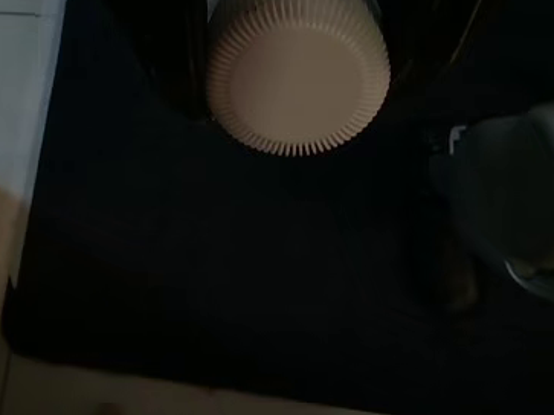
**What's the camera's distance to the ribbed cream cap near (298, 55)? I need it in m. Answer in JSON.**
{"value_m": 0.080}

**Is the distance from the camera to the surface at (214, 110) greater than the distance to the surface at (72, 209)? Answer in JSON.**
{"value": false}

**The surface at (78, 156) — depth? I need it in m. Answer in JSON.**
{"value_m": 0.599}

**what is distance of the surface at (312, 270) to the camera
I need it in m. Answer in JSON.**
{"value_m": 0.585}

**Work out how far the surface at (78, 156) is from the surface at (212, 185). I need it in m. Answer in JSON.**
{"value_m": 0.140}

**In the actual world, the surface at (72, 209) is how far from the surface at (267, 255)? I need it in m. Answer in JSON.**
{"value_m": 0.200}

